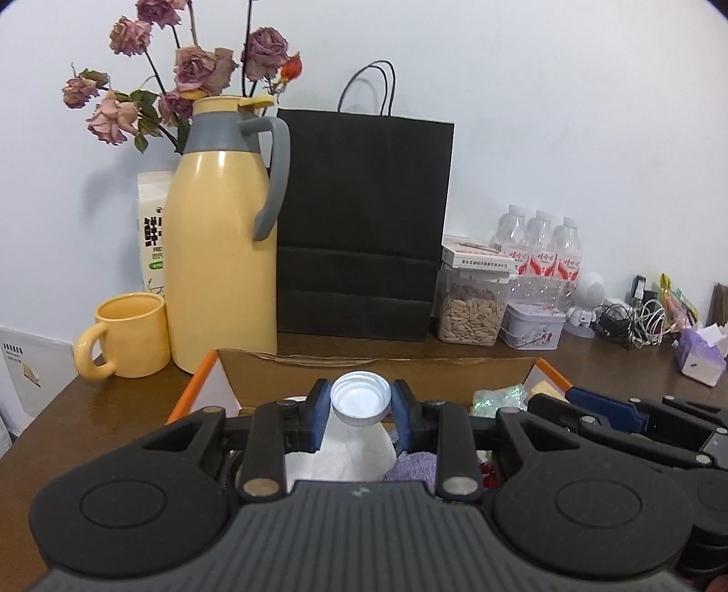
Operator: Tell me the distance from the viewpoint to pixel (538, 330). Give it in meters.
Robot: approx. 0.495 meters
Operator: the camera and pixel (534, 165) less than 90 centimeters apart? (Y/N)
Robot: Y
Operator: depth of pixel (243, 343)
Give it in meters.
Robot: approx. 0.363 meters
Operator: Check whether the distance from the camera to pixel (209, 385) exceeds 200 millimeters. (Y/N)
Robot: Y
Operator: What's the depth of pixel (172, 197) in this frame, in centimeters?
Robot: approx. 30.5 centimeters
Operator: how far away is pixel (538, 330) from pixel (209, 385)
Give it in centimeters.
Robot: approx. 47.7 centimeters
